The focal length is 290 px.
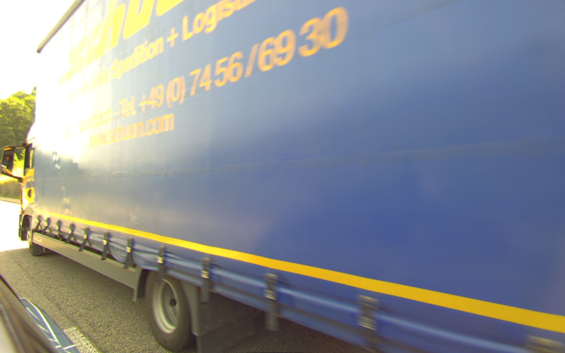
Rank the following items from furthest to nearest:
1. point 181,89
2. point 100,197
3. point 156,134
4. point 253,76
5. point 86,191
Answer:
point 86,191 > point 100,197 > point 156,134 > point 181,89 > point 253,76

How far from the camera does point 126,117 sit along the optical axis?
2.86 m

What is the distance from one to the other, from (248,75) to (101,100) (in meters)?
2.48

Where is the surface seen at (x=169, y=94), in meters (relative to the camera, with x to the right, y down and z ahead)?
(-0.87, -0.63, 2.36)

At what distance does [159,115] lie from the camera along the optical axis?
250 cm

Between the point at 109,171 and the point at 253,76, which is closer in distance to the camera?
the point at 253,76

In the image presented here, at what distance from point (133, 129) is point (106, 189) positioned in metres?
0.77

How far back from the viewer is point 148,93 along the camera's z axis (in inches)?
103

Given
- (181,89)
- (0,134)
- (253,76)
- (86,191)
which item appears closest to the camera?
(253,76)

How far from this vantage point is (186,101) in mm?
2089

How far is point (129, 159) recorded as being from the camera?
9.26 ft

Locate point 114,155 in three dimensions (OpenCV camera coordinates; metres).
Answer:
(-1.70, -0.20, 3.04)

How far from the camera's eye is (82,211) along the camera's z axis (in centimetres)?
356

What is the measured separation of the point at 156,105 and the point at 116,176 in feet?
3.06

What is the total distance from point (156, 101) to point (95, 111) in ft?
4.49

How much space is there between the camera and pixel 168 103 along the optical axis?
242 centimetres

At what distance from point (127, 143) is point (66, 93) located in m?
2.09

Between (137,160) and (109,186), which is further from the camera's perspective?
(109,186)

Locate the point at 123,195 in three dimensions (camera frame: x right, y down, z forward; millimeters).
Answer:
(-1500, 192, 2850)

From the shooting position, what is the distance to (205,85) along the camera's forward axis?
190 centimetres

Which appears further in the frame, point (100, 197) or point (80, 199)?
point (80, 199)

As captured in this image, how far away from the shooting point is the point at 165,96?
2.44 metres

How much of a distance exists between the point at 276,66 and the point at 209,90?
813 mm
